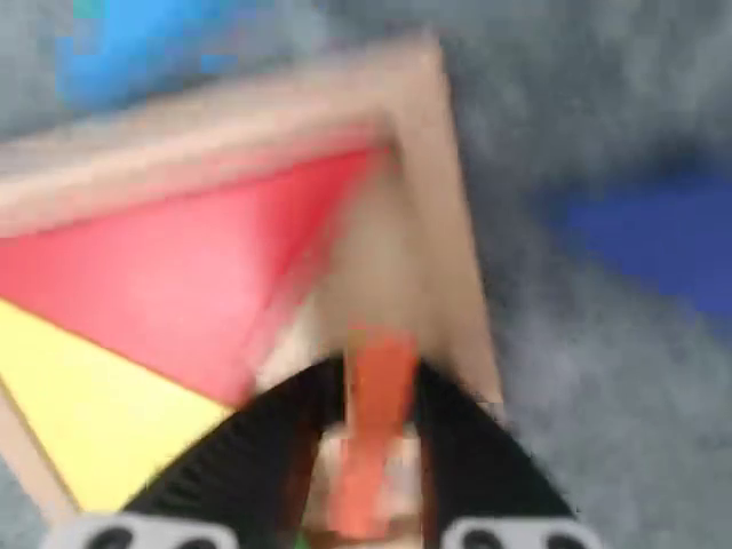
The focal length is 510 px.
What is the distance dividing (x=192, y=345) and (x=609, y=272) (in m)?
0.089

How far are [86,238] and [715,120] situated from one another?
4.71 inches

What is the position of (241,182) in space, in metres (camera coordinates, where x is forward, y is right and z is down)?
(0.096, -0.025, -0.017)

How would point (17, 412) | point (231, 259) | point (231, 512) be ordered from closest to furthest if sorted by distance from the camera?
point (231, 512) → point (231, 259) → point (17, 412)

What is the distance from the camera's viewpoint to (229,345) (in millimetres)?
110

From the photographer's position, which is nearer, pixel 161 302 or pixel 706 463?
pixel 161 302

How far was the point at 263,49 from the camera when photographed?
91mm

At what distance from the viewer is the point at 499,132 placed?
96mm

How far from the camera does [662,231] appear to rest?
0.094 meters

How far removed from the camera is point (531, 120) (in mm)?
95

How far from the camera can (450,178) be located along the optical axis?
3.57 inches

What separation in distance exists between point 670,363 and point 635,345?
0.010 m

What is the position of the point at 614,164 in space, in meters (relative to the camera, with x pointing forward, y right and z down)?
(0.097, 0.045, -0.021)

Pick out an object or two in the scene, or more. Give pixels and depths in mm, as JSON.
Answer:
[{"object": "yellow triangle", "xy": [104, 400], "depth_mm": 120}, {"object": "red triangle", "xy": [173, 276], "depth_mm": 103}, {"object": "wooden tray", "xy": [450, 219], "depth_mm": 95}]

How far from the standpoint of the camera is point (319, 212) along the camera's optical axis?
9.9cm

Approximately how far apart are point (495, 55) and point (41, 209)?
88 mm

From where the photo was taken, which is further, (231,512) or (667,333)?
(667,333)

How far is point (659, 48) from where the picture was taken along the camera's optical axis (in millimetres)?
89
